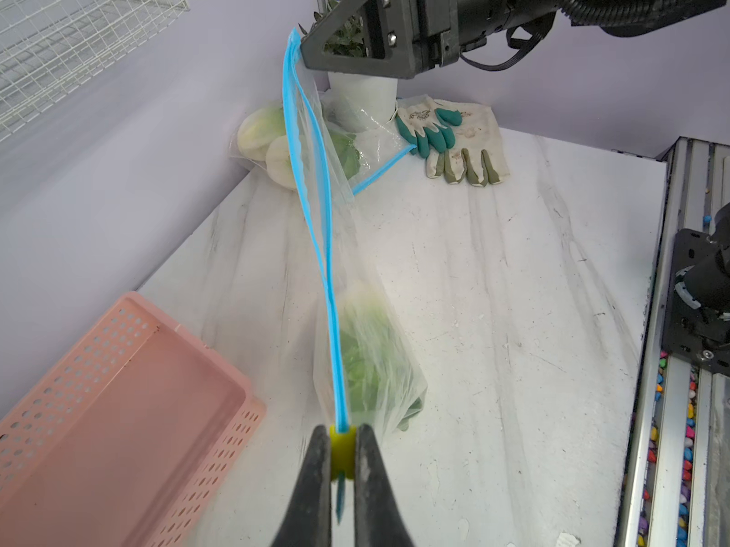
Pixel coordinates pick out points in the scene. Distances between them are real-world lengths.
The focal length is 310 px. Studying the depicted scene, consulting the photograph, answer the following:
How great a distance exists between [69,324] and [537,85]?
3.059ft

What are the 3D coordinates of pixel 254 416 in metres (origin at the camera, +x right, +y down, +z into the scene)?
(-0.134, 0.161, 0.363)

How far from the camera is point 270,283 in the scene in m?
0.502

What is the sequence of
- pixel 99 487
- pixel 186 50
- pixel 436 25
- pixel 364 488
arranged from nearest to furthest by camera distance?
pixel 364 488
pixel 436 25
pixel 99 487
pixel 186 50

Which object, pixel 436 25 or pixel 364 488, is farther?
pixel 436 25

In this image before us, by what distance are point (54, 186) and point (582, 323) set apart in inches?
28.88

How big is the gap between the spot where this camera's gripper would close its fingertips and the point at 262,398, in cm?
36.0

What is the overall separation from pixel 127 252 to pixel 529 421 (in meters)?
0.646

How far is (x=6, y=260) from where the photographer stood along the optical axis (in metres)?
0.368

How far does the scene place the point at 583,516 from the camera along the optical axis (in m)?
0.333

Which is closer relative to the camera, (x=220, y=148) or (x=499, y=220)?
(x=499, y=220)

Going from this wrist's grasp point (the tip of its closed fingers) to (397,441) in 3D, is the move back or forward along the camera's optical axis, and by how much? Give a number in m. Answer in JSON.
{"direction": "forward", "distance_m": 0.281}

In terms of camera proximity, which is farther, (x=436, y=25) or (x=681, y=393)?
(x=681, y=393)

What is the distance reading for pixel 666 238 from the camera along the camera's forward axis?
0.491 meters

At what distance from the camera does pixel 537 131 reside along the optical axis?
689mm

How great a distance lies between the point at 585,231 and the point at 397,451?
42.8cm

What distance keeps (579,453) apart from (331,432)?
398 mm

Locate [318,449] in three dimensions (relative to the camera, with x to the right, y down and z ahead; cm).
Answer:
(-1.3, 4.4, 8.2)

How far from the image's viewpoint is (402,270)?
49.7cm

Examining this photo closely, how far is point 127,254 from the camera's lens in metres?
0.502

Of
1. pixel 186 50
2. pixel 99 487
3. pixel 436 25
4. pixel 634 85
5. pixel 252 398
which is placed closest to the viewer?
pixel 436 25

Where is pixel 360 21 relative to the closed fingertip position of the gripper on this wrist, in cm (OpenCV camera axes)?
(0.2, -21.2, 11.4)

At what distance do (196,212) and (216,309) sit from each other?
222mm

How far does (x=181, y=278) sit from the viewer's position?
1.708 ft

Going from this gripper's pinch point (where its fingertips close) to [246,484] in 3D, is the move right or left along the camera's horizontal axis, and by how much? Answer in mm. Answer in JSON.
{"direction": "left", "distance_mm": 138}

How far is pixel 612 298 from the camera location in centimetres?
44.9

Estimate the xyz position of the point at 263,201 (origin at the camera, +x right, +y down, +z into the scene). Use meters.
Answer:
(-0.203, -0.134, 0.599)
